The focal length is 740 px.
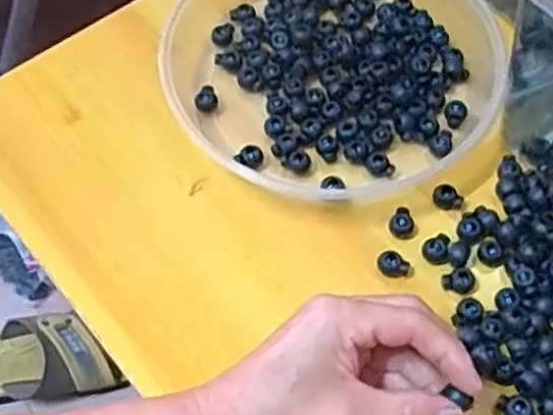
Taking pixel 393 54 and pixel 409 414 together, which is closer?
pixel 409 414

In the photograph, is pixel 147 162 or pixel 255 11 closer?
pixel 147 162

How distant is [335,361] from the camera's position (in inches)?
13.87

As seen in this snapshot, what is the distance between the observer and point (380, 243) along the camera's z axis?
0.466 m

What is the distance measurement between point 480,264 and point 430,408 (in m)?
0.127

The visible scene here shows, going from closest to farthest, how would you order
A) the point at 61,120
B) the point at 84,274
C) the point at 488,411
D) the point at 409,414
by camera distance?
the point at 409,414
the point at 488,411
the point at 84,274
the point at 61,120

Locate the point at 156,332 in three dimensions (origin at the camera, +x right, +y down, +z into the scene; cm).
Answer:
(-7.2, 7.5, 44.6)

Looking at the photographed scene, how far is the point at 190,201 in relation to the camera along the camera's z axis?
48.4 cm

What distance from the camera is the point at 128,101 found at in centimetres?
51.8

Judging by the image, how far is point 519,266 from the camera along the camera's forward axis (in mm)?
439

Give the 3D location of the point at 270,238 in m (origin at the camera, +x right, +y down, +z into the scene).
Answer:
(-0.004, 0.019, 0.470)

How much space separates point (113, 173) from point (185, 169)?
0.048 metres

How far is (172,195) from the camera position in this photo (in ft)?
1.592

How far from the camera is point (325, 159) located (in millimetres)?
494

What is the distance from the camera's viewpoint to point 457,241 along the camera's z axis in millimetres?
460

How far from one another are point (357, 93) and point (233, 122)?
88 mm

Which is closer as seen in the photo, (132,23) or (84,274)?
(84,274)

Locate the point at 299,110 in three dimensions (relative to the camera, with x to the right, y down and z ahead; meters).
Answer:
(0.016, -0.067, 0.507)

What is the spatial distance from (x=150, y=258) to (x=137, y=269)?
0.42 inches

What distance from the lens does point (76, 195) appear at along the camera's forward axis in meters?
0.489

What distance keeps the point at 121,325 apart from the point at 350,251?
5.81 inches

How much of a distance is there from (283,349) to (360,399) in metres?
0.044

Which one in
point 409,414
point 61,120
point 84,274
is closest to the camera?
point 409,414
